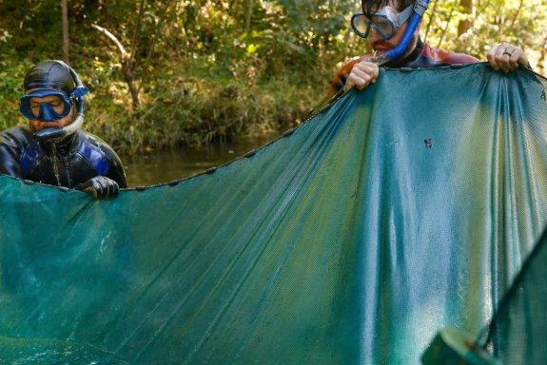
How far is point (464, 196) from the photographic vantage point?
2503mm

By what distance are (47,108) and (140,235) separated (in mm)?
1191

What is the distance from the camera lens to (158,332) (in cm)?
305

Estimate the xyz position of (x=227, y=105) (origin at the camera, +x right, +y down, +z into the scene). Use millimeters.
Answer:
(-709, -1223, 11902)

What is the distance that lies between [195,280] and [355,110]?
95 cm

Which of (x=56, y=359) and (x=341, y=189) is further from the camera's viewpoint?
(x=56, y=359)

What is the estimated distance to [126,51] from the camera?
12861 millimetres

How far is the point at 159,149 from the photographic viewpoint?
11068 millimetres

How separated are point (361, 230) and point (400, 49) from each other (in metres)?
0.98

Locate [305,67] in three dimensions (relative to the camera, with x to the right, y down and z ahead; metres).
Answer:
(0.67, -2.25, 14.61)

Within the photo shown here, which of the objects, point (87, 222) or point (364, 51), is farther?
point (364, 51)

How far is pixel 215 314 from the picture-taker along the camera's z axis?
2.85 m

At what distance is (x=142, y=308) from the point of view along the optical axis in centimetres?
315

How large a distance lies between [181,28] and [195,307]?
36.3 ft

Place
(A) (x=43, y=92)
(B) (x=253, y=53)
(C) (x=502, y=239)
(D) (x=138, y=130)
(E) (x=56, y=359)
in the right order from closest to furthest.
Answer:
(C) (x=502, y=239) → (E) (x=56, y=359) → (A) (x=43, y=92) → (D) (x=138, y=130) → (B) (x=253, y=53)

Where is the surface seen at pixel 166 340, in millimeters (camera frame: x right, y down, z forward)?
(-439, 658, 3002)

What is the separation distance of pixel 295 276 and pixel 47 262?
1.48m

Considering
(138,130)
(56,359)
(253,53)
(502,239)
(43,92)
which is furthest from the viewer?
(253,53)

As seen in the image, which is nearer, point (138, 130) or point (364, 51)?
point (138, 130)

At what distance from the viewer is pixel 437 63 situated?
3.13m

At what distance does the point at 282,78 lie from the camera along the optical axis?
1364 cm

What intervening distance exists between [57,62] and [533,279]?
360 centimetres

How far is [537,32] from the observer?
31.2 metres
